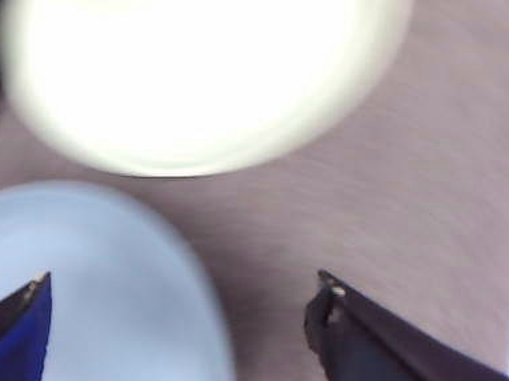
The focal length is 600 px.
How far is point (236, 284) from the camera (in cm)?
28.4
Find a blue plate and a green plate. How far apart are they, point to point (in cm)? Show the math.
Blue plate: at (108, 345), depth: about 29.3 cm
Green plate: at (200, 11), depth: about 33.2 cm
Gap across the image: about 17.8 cm
Depth gap = 33.2 - 29.3 = 3.9 cm
Total distance = sqrt(gap across the image^2 + depth gap^2) = sqrt(17.8^2 + 3.9^2) = 18.2 cm
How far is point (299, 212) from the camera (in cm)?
28.6
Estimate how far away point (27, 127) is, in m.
0.349
